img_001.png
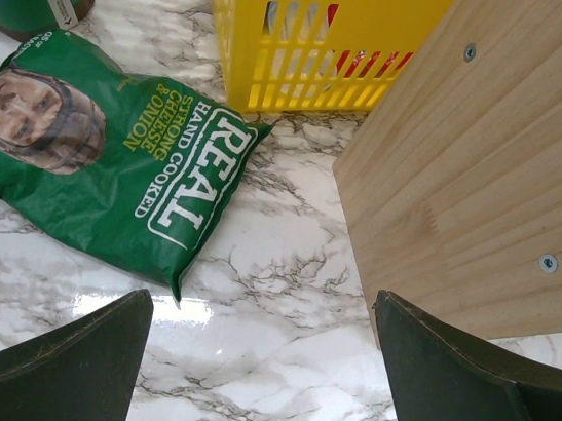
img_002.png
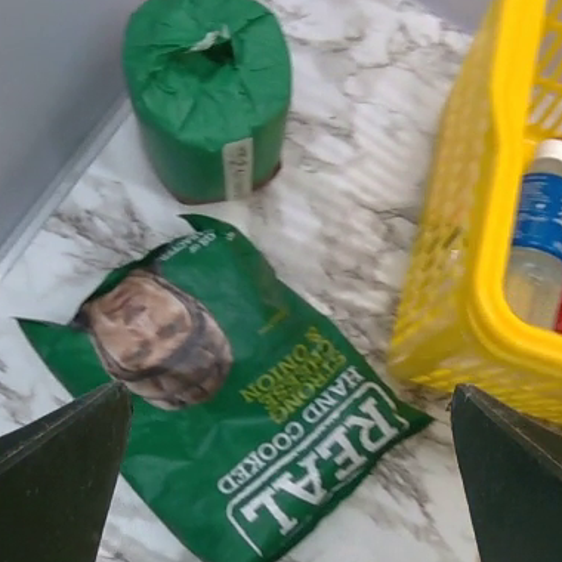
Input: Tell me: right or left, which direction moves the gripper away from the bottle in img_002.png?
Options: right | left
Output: left
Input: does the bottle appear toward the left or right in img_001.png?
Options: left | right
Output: left
